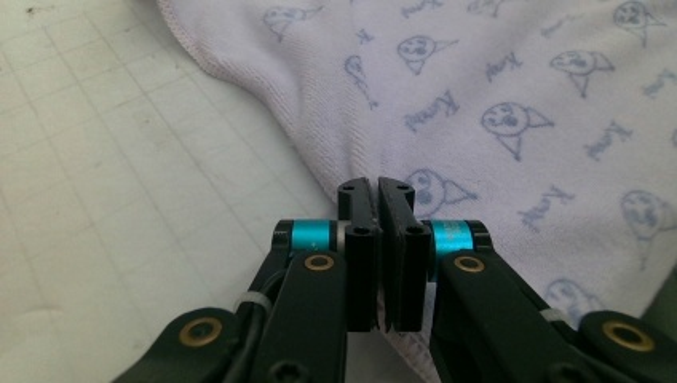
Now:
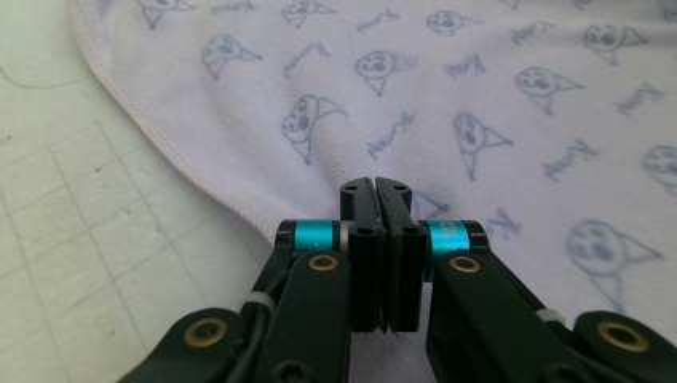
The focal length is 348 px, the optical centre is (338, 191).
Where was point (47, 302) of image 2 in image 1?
[96, 106]
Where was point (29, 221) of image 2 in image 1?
[76, 59]
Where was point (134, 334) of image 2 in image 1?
[163, 125]
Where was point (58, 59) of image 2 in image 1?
out of view
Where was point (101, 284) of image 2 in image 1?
[136, 98]
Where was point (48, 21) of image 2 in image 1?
out of view
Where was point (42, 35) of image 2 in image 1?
out of view
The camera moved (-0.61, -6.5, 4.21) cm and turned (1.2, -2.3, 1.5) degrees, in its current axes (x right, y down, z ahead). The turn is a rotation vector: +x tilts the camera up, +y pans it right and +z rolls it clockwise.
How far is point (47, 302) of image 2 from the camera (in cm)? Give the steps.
In image 1: (96, 106)
Lens distortion: small
With the camera's turn undone = (96, 106) rotated by (-1.2, 2.3, -1.5) degrees = (115, 122)
Disparity in y = 122 − 302 = -180 px
Pixels from centre = 122 − 191 = -69 px
Depth = (focal length × move down − pixels from centre × move ahead) / disparity = (348 × (-6.5) − (-69) × 4.21) / (-180) = (-2262 − (-290.49)) / (-180) = -1971.51 / (-180) = 11.0 cm
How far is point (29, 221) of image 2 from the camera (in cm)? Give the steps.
In image 1: (76, 59)
Lens distortion: small
With the camera's turn undone = (76, 59) rotated by (-1.2, 2.3, -1.5) degrees = (96, 77)
Disparity in y = 77 − 221 = -144 px
Pixels from centre = 77 − 191 = -114 px
Depth = (focal length × move down − pixels from centre × move ahead) / disparity = (348 × (-6.5) − (-114) × 4.21) / (-144) = (-2262 − (-479.94)) / (-144) = -1782.06 / (-144) = 12.4 cm
